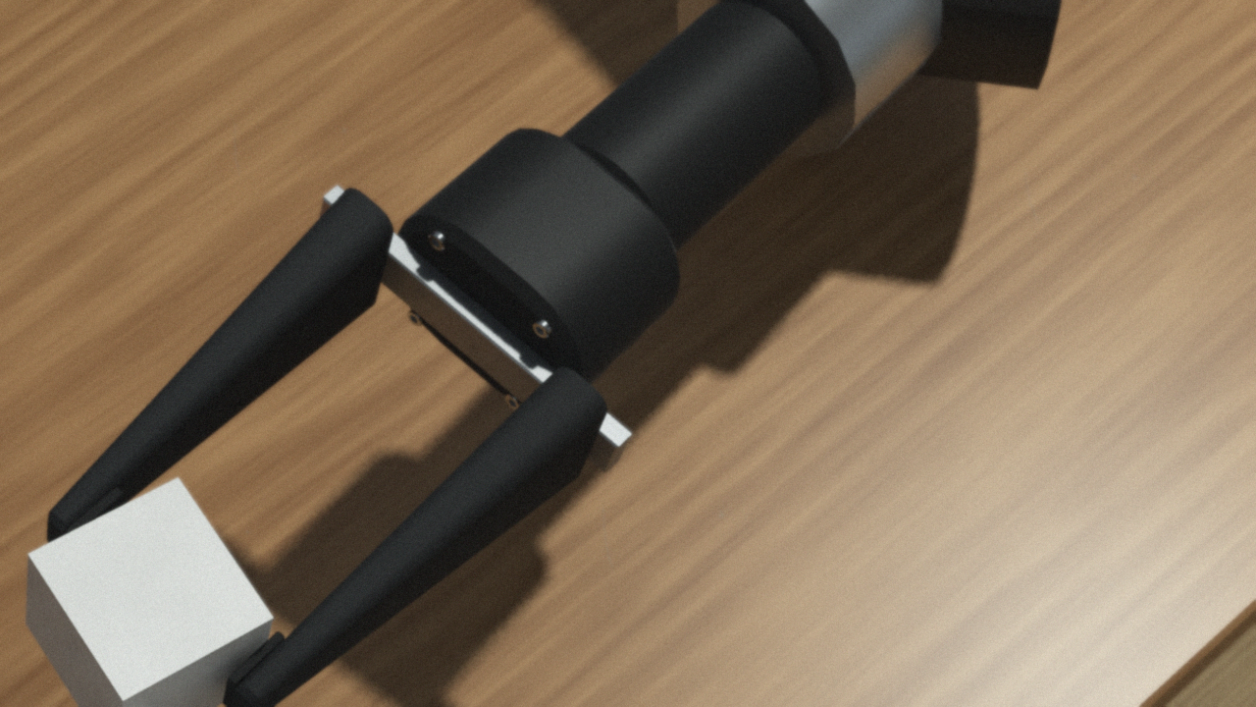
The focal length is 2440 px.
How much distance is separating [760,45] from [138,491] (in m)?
0.202

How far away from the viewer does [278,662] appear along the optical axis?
1.777 feet

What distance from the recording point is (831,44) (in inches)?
25.54

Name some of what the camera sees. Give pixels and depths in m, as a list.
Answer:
- block [144, 606]: 0.530 m

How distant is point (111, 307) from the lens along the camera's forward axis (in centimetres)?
74.1

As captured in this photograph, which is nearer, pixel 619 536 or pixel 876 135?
pixel 619 536

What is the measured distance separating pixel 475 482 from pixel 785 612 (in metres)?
0.160

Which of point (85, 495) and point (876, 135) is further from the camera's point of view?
point (876, 135)

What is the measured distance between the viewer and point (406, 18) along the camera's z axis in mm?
794

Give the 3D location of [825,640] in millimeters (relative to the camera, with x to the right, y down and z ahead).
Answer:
(56, 82, 694)

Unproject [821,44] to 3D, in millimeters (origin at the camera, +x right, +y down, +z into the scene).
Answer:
(52, -82, 651)

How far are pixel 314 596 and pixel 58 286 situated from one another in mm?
132

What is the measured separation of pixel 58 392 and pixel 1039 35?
1.003ft

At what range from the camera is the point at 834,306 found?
2.445ft

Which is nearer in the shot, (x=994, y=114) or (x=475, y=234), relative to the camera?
(x=475, y=234)

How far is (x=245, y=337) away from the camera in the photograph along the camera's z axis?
0.573 m

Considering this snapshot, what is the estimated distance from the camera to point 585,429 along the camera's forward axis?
0.580 metres

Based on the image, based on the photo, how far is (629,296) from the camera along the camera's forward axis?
1.976 ft
